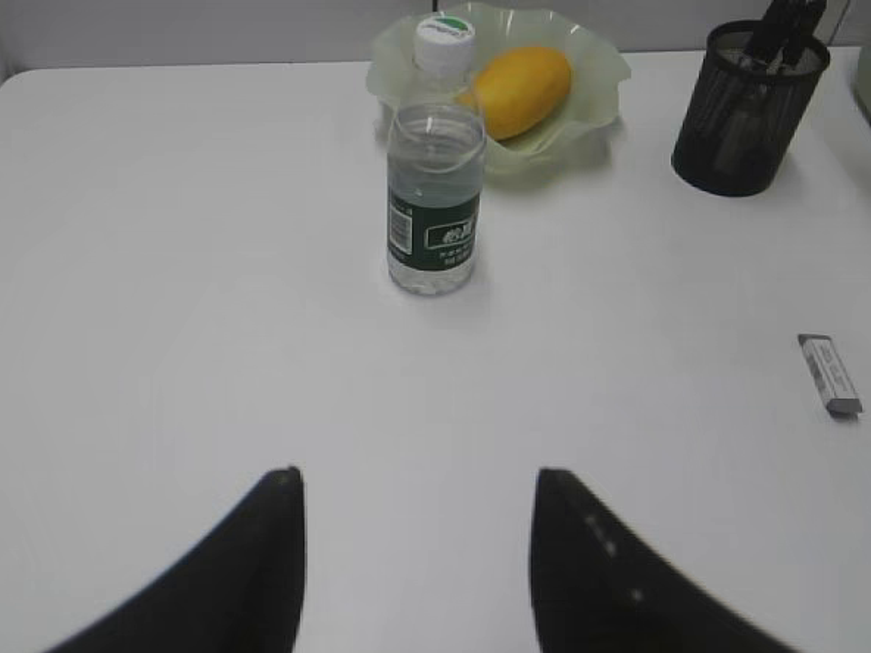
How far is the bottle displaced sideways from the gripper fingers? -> Close to 0.016 m to the right.
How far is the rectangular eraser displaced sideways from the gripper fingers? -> Close to 0.248 m to the right.
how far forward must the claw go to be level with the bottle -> 0.317 m forward.
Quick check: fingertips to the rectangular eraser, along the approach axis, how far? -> The rectangular eraser is 0.283 m ahead.
